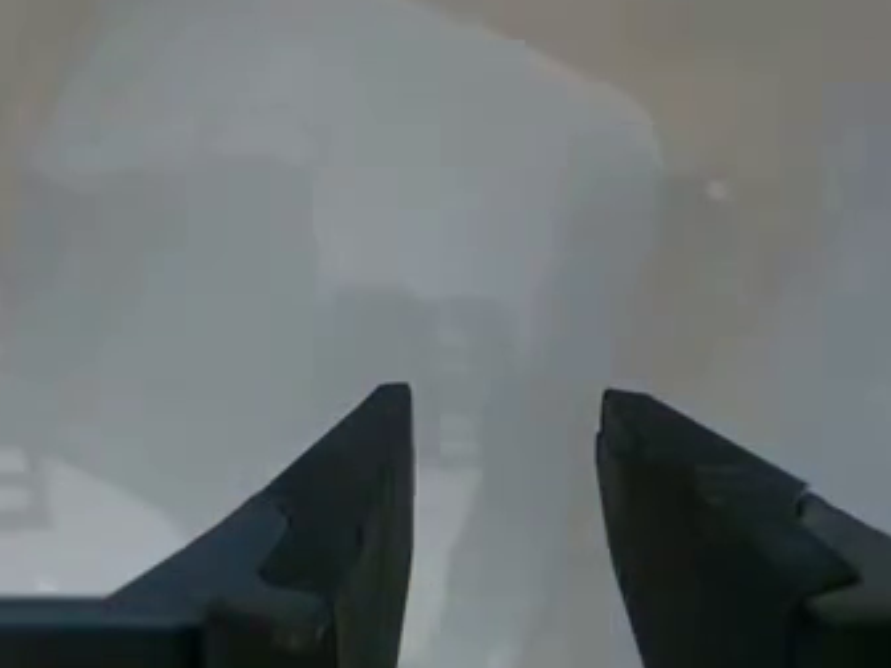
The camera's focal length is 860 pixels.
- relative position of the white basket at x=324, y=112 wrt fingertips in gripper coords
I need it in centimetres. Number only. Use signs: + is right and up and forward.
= -3.3, 2.4, 7.9
